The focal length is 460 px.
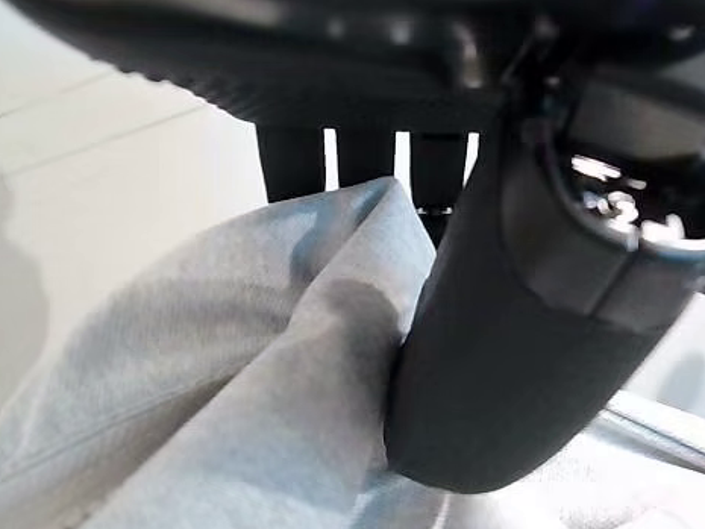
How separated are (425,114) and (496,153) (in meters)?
0.029

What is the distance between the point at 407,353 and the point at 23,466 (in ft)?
0.213

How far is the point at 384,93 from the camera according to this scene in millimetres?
63

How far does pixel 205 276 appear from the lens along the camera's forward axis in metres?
0.101

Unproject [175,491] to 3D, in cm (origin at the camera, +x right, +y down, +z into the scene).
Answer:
(-2.3, 3.0, 6.4)

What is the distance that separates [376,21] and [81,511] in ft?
0.282

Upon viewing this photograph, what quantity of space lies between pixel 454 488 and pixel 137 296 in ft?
0.233

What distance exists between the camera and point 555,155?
46 millimetres

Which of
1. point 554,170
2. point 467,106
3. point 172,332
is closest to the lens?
point 554,170

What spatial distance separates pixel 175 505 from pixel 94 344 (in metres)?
0.043

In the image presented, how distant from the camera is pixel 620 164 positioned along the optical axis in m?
0.051

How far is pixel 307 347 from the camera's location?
7.7cm

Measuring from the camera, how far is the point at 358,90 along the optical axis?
6.3 cm

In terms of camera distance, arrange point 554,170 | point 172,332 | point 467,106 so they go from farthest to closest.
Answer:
point 172,332 > point 467,106 > point 554,170

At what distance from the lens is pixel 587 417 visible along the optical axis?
0.201ft

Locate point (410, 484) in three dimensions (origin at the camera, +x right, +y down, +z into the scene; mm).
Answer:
(11, 41, 83)

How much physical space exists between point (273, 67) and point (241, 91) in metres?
0.012

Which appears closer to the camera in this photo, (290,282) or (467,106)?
(467,106)

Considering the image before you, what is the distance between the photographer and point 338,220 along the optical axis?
0.109 meters

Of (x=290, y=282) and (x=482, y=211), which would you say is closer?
(x=482, y=211)

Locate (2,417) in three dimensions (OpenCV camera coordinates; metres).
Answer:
(-0.062, 0.028, 0.090)

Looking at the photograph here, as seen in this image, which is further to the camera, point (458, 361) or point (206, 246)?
point (206, 246)

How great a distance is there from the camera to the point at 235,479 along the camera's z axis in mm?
66
